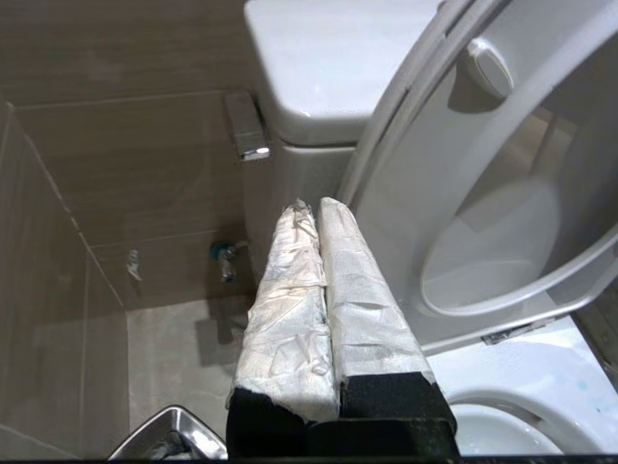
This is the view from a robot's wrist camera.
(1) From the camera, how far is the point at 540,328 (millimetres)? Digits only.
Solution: 521
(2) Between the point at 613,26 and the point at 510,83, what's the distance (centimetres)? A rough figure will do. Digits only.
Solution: 5
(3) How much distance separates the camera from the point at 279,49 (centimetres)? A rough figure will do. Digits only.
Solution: 30
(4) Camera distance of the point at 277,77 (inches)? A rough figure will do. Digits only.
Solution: 11
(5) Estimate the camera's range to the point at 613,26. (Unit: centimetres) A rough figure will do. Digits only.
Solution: 24
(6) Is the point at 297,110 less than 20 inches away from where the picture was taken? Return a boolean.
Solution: true
